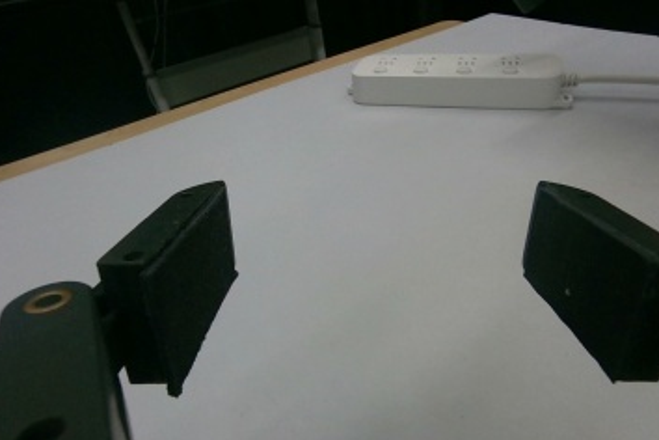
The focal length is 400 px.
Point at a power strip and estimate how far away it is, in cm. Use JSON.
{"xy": [486, 81], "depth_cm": 37.3}
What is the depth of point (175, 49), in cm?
148.5
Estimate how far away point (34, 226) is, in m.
0.322
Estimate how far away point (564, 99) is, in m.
0.370
